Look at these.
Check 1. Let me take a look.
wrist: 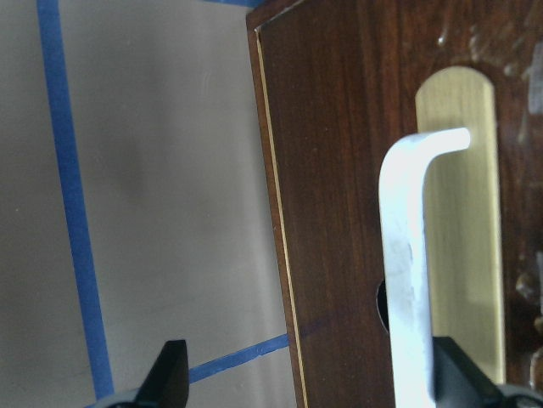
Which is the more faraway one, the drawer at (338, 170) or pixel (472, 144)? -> drawer at (338, 170)
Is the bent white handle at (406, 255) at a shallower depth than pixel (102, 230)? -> yes
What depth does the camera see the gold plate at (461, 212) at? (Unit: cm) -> 14.1
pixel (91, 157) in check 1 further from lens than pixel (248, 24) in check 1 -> no
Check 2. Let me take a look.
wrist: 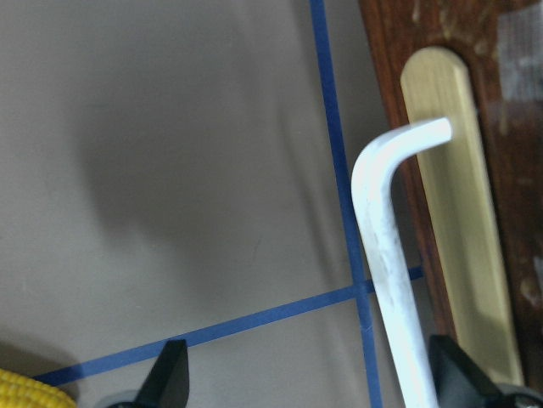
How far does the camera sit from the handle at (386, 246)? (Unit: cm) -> 12.9
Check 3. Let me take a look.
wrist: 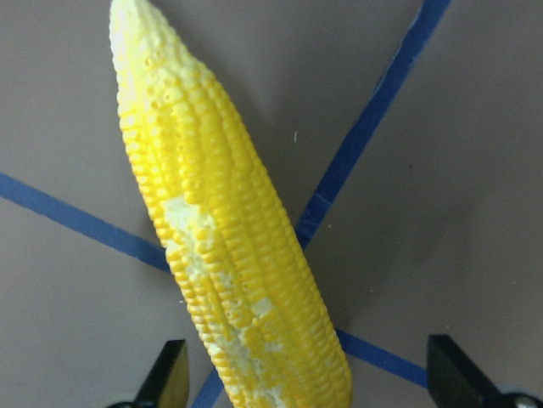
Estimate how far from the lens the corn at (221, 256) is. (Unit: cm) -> 14.6
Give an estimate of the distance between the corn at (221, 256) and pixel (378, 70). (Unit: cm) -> 10.5
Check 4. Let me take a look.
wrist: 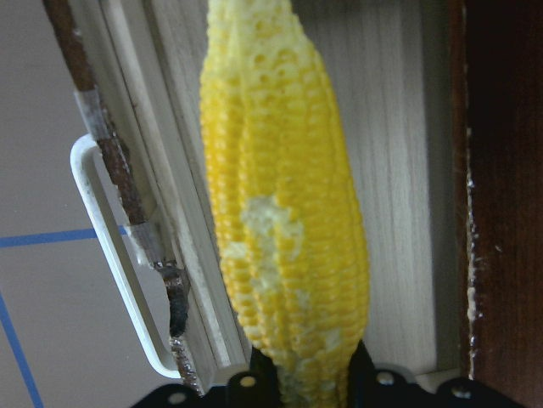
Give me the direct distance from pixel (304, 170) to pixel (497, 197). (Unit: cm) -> 10.6
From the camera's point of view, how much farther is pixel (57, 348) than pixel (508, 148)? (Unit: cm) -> 26.0
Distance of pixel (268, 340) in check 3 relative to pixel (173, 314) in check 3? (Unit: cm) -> 6.4
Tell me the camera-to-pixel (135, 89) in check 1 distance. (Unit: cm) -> 23.1
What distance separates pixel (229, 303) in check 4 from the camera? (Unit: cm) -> 23.0
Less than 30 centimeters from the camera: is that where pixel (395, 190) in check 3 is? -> yes
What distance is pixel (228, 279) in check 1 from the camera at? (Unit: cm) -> 26.9
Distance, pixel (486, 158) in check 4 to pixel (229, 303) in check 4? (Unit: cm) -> 15.3
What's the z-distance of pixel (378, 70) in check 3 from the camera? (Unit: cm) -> 17.2
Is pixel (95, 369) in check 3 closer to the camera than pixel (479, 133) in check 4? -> no
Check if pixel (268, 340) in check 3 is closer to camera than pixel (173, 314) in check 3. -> yes
